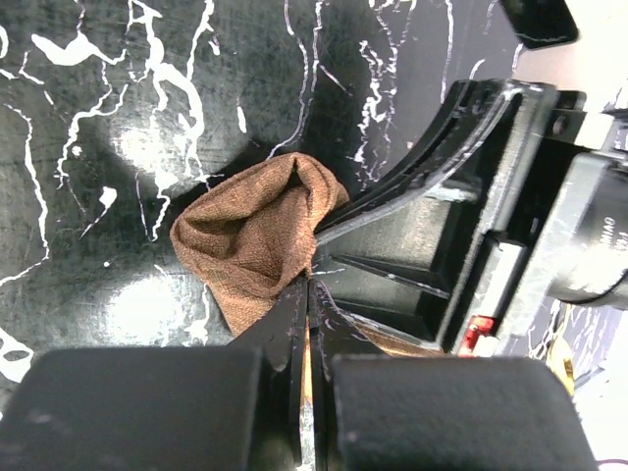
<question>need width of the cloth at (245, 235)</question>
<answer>65 mm</answer>
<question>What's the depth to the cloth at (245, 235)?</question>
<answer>152 mm</answer>
